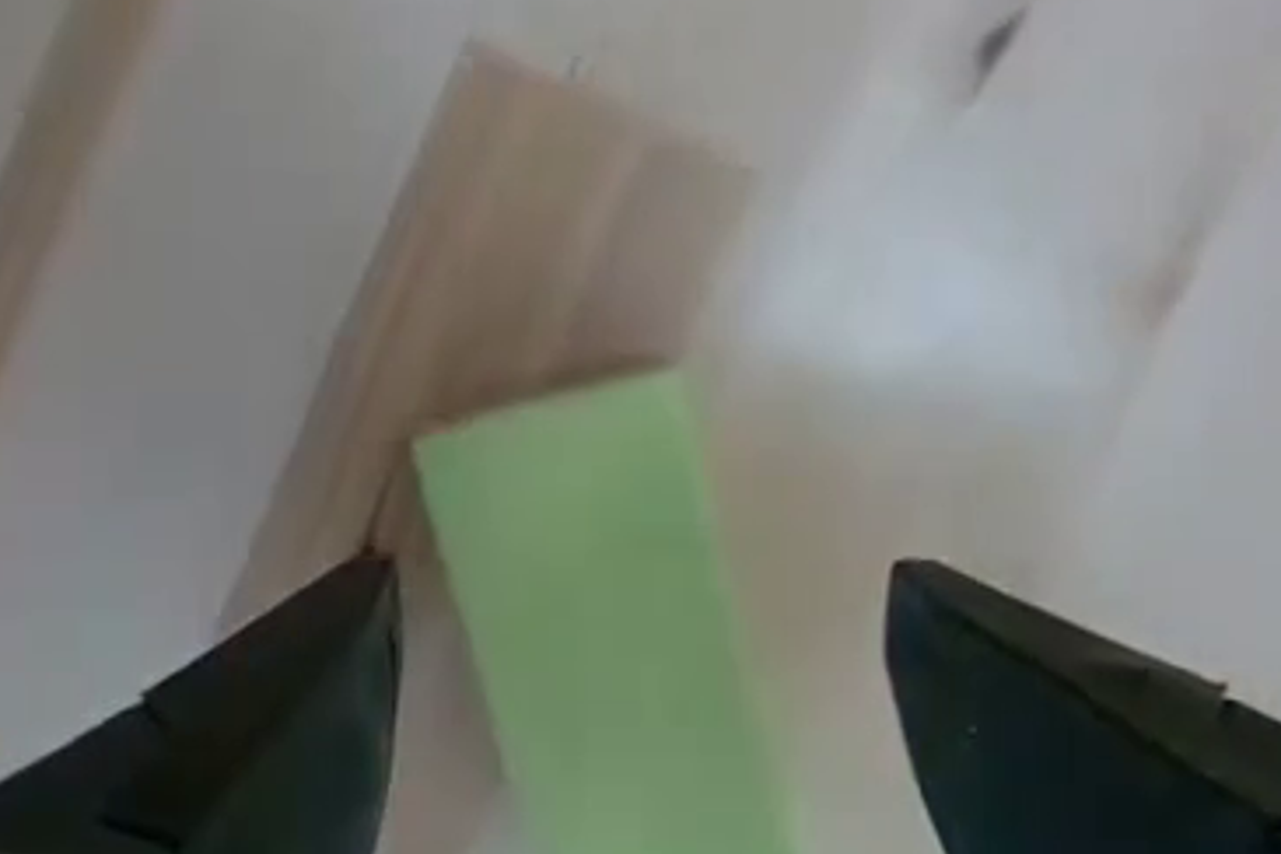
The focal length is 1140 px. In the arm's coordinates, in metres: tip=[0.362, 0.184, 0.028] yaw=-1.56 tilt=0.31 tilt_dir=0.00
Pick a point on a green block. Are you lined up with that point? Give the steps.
Green block: pixel (600, 635)
Going straight down, the gripper lands at: (635, 568)
Gap right in the image ≈ -0.004 m
Gap up in the image ≈ -0.007 m
Image right, in the arm's axes = (cos(yaw), sin(yaw)) = (cos(-1.56), sin(-1.56)) = (0.011, -1.000)
Image up, in the arm's axes = (-sin(yaw), cos(yaw)) = (1.000, 0.011)
Move = gap right · image right + gap up · image up = -0.004 · (0.011, -1.000) + (-0.007) · (1.000, 0.011) = (-0.007, 0.004) m
Target = tip + move = (0.362, 0.184) + (-0.007, 0.004) = (0.355, 0.188) m
Length of the move = √((-0.007)² + 0.004²) = 0.008 m
Lined up (within 0.02 m)? 0.008 < 0.02, so yes
